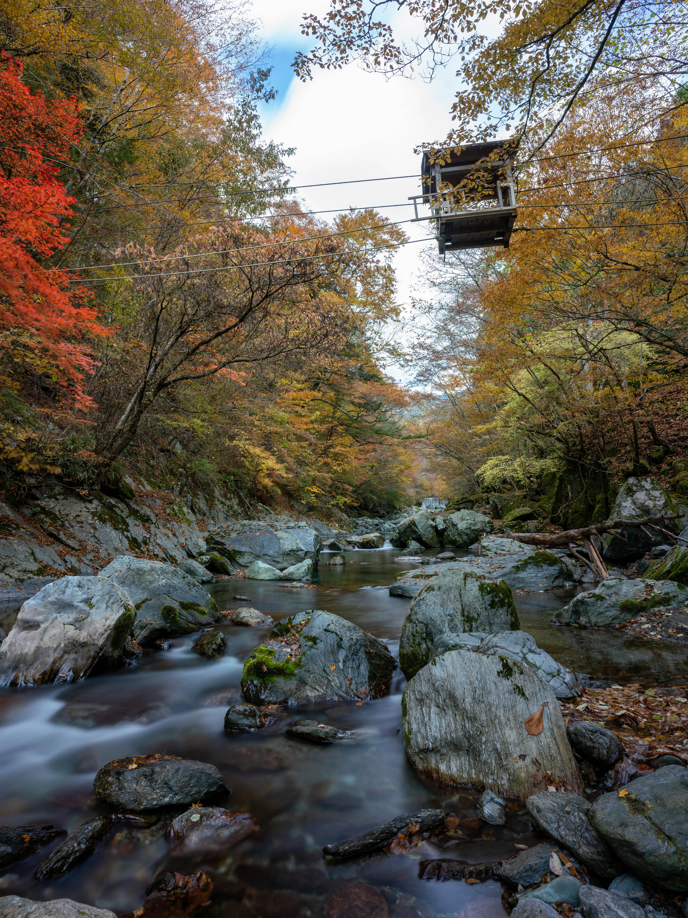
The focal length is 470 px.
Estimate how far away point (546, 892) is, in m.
2.248
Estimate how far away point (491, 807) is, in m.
3.074
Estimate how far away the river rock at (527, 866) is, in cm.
250.0
